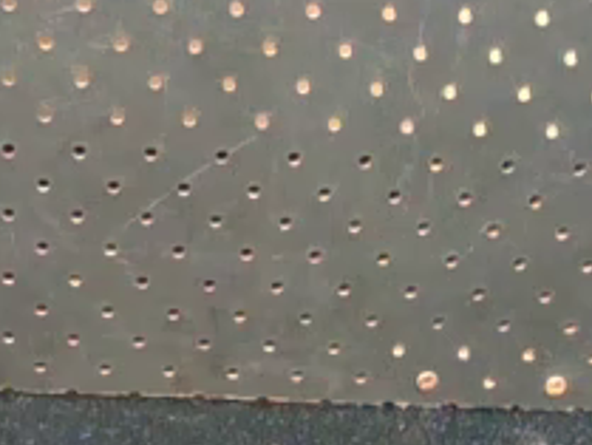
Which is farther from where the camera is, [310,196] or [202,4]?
[310,196]

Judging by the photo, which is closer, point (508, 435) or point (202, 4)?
point (202, 4)

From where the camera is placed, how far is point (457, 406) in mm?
396

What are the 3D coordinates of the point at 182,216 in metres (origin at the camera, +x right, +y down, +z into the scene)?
(-0.042, -0.002, 0.344)

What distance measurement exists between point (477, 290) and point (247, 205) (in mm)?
94

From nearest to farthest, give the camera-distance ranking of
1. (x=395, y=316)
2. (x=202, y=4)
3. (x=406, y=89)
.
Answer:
(x=202, y=4) → (x=406, y=89) → (x=395, y=316)

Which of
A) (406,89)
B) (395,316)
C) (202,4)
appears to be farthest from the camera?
(395,316)

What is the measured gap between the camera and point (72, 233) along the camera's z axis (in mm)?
338

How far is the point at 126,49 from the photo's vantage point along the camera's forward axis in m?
0.318

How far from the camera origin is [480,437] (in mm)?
382

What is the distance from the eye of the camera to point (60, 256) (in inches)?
13.42

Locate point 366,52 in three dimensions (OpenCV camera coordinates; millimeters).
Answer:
(21, -56, 334)

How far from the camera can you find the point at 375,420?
38.1 cm

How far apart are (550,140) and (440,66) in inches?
1.93

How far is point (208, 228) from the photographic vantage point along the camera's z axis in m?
0.348

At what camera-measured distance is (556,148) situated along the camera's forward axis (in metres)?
0.359

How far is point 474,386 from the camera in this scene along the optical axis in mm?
393

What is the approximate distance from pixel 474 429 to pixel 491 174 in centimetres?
10.2

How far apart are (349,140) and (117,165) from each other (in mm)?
82

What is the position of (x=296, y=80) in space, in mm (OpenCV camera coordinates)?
(-2, -48, 332)

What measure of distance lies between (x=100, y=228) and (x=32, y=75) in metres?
0.062

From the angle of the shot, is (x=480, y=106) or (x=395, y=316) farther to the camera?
(x=395, y=316)

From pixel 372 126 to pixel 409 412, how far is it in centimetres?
12.0
